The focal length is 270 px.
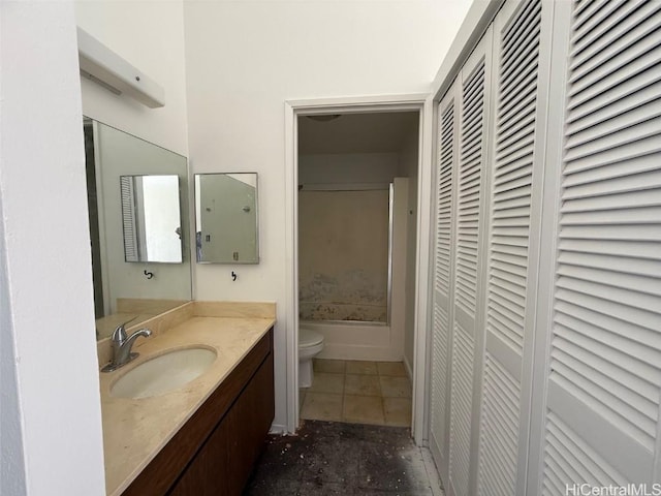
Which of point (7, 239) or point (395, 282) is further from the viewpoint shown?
point (395, 282)

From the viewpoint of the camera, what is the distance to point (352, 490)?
138 centimetres

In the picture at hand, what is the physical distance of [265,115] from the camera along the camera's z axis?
5.18ft

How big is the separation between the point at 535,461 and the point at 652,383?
397 millimetres

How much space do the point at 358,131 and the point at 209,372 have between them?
7.36 ft

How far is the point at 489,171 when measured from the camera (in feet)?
3.05

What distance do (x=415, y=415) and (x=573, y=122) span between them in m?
1.73

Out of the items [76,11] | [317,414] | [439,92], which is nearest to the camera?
[76,11]

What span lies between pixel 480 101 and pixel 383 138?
5.66ft

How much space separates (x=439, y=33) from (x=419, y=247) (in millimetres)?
1164

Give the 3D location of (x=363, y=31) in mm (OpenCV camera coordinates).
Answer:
(180, -1197, 1485)

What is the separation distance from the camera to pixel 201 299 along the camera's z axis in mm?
1691

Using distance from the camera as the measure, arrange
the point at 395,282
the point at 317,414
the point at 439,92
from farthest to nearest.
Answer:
1. the point at 395,282
2. the point at 317,414
3. the point at 439,92

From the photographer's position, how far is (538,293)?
0.67 m

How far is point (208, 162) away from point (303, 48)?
0.86m

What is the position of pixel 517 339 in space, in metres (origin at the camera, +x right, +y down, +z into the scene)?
(0.54, 0.26, 0.77)

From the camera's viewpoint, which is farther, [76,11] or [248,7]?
[248,7]

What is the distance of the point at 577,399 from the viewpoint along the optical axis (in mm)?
566

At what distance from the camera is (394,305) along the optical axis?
2.76 meters

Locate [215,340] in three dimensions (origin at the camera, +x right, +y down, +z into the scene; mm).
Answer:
(-567, 455, 1321)

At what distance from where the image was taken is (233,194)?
5.32 ft

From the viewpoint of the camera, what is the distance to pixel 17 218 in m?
0.36

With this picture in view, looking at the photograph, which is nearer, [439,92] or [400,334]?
[439,92]
